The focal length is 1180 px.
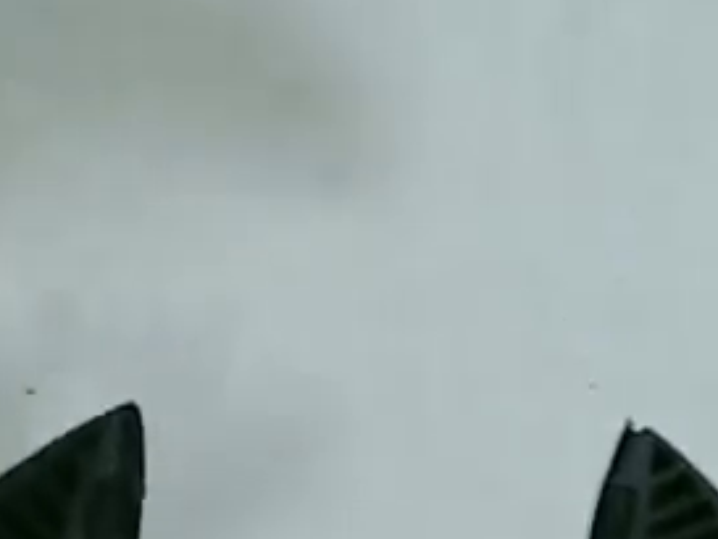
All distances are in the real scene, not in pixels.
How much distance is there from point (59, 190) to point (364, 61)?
0.04 m

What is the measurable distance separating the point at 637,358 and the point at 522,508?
28 millimetres

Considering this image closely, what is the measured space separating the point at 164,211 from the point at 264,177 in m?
0.01

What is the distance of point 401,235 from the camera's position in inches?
6.44

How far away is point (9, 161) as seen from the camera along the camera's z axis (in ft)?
0.51

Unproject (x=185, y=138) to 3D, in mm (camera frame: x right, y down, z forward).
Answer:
(-23, -17, 157)

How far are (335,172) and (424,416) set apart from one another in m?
0.04

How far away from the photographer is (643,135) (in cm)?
16.3

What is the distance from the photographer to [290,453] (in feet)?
0.56

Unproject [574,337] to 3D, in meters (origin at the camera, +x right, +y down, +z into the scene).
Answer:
(0.030, 0.010, 0.171)

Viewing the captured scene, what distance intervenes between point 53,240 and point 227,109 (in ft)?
0.10

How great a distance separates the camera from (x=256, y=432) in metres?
0.17

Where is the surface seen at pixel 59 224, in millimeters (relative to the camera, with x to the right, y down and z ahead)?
(-41, -6, 159)

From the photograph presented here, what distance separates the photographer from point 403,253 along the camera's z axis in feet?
0.54

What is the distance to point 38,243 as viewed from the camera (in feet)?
0.52

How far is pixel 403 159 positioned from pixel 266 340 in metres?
0.03

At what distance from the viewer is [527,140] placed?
16.2 centimetres

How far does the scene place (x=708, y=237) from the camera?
0.17 metres
